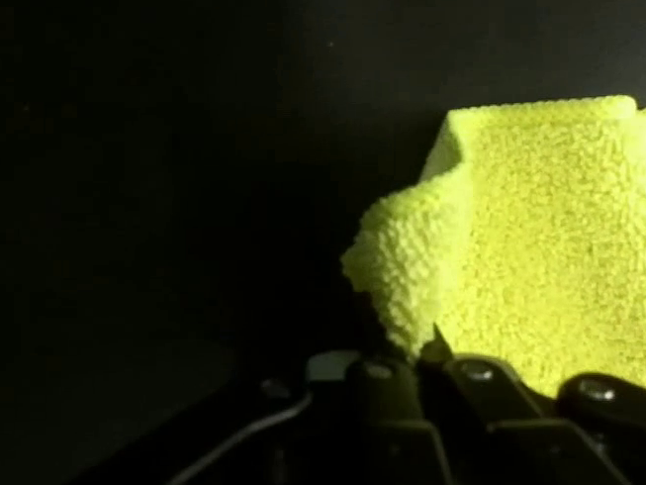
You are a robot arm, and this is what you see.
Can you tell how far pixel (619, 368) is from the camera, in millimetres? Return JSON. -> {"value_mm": 191}
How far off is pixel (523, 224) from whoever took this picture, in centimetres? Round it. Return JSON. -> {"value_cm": 19}
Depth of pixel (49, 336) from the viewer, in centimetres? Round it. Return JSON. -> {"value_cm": 20}
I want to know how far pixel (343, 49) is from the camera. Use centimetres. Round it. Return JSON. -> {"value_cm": 20}
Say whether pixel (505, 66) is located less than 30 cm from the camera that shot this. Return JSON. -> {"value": true}
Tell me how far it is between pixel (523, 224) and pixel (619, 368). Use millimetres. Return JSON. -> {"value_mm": 43}
